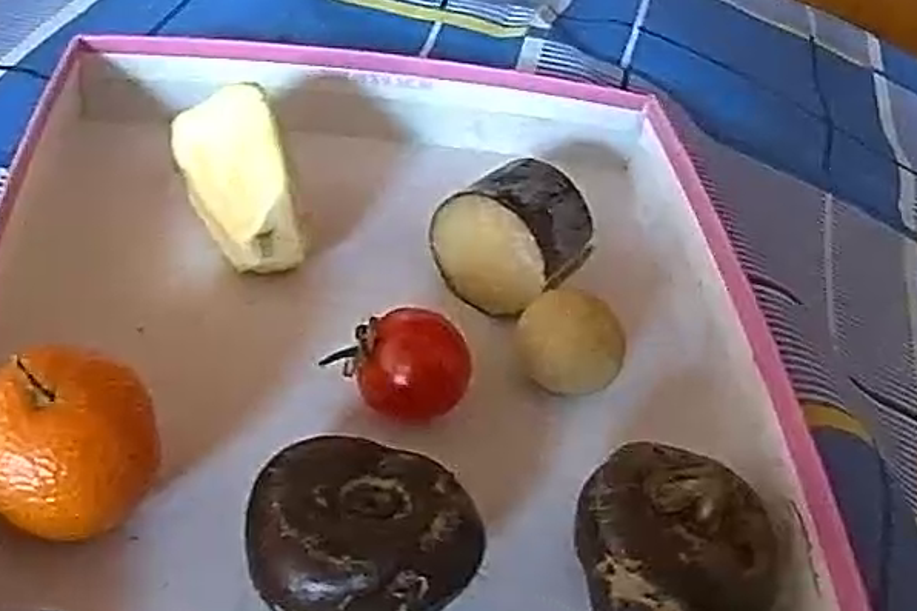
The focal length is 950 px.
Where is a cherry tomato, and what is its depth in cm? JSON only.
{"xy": [410, 359], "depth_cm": 20.8}
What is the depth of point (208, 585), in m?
0.189
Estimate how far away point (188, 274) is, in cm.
24.5
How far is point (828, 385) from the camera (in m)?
0.230
